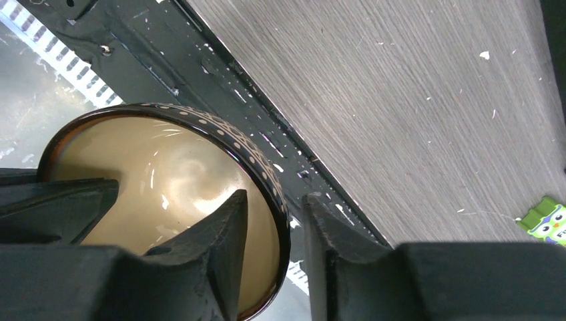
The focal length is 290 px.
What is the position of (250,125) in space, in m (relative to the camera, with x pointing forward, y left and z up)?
(0.303, 0.030, 0.041)

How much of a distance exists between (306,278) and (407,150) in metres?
0.218

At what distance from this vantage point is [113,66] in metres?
0.270

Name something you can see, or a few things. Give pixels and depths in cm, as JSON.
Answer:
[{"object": "green toy", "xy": [550, 224], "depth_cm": 34.8}]

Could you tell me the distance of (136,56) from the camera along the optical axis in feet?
0.882

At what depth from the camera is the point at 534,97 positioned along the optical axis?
298mm

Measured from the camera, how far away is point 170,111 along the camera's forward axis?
10.5 centimetres

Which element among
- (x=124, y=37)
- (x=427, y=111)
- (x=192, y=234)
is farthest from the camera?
(x=427, y=111)

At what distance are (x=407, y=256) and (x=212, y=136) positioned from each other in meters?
0.081

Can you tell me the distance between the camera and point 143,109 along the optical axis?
4.14 inches

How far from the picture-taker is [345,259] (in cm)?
6.4

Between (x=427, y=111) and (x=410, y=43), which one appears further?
(x=427, y=111)

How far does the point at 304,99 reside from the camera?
293 mm

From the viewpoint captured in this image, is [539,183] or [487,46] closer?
[487,46]

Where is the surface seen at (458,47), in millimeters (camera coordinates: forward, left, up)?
(275, -172, 112)

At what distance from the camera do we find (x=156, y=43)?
0.871 feet

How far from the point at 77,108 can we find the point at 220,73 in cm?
15.0

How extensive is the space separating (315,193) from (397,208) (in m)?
0.106
